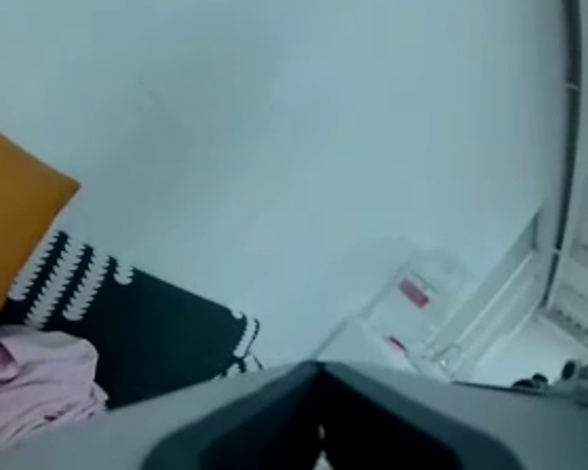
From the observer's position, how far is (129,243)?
77.4 centimetres

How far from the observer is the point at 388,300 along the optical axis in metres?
1.427

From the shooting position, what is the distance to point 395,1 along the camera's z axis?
77.0 cm

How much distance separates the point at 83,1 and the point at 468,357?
16.610 ft

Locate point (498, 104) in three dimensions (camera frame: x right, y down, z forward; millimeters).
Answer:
(958, -602, 1258)

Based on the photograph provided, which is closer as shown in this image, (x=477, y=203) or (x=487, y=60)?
(x=487, y=60)

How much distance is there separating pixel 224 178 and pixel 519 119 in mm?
1594

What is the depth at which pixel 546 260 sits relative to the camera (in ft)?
11.606

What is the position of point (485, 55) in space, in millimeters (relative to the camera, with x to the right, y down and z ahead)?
(784, -723, 1059)

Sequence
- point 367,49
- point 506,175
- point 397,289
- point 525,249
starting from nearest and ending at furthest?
1. point 367,49
2. point 397,289
3. point 506,175
4. point 525,249

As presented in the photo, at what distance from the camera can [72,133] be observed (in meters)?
0.580

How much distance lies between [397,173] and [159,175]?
83.5 cm

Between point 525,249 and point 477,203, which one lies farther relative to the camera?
point 525,249

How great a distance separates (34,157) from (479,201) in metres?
1.886

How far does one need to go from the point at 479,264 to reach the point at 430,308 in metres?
1.040

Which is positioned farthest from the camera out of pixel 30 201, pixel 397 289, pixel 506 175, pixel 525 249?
pixel 525 249

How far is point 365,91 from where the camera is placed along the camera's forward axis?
2.940 ft

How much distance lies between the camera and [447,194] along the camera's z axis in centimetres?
139.9

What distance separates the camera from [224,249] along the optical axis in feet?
3.078

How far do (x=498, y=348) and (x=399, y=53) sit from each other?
612.5cm

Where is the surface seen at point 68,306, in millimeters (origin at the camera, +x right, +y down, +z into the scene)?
(-536, 178, 668)

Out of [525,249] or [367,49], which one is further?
[525,249]

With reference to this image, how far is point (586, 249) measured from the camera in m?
3.038
